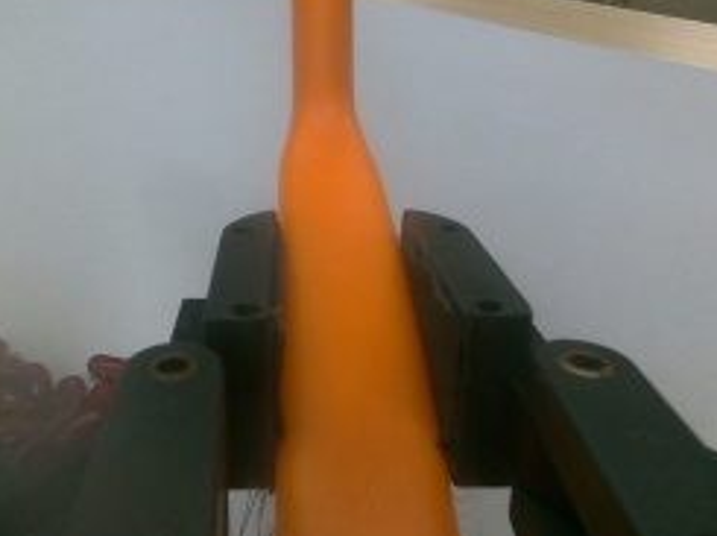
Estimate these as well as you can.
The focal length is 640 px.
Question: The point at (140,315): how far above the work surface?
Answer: It's 0 millimeters up.

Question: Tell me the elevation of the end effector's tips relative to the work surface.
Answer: The drop is 69 millimeters.

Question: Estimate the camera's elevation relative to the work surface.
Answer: It's 150 millimeters up.

